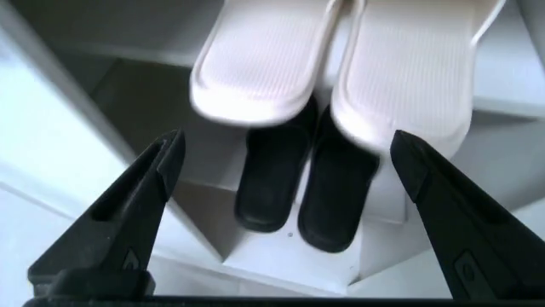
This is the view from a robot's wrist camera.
From where this photo was taken, how far away is the spot at pixel (43, 239), in millimeters? Roughly is fine. 664 millimetres
